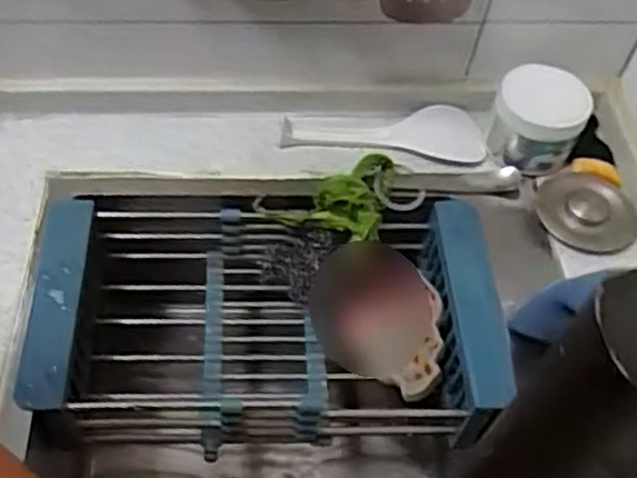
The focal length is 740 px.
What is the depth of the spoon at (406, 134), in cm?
70.4
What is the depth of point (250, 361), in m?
0.606
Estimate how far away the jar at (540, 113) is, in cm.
68.0
